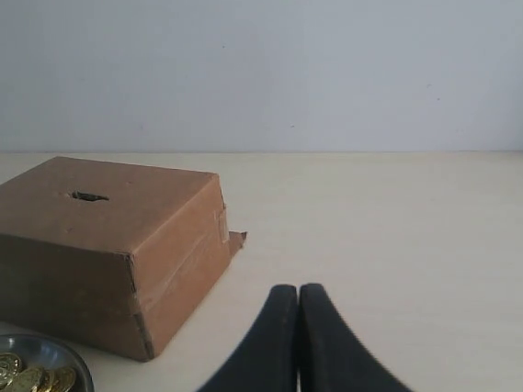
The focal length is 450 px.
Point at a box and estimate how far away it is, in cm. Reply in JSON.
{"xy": [115, 247], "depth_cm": 33.0}
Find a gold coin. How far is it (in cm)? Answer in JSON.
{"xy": [19, 391], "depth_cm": 34.4}
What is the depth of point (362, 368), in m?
0.077
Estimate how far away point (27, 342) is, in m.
0.384
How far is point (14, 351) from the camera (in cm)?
38.2
